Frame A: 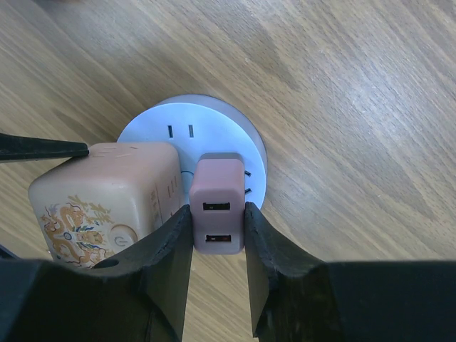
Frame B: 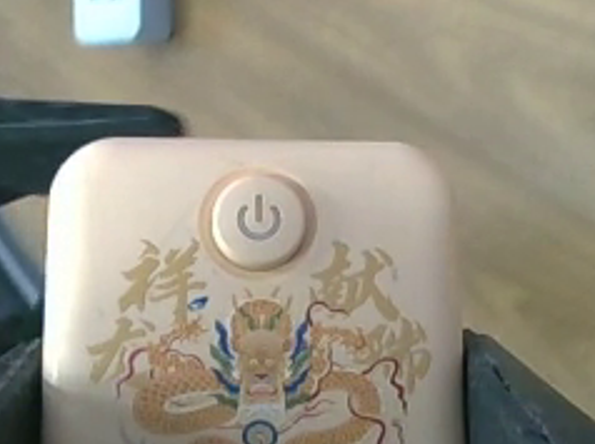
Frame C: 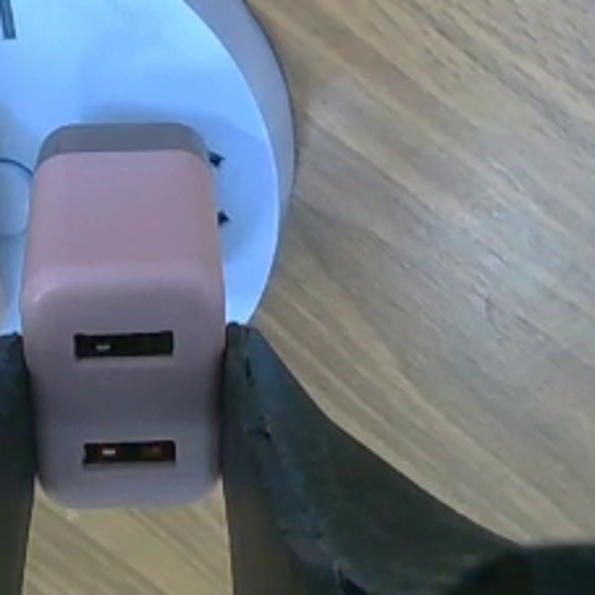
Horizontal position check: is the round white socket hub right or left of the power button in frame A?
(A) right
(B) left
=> A
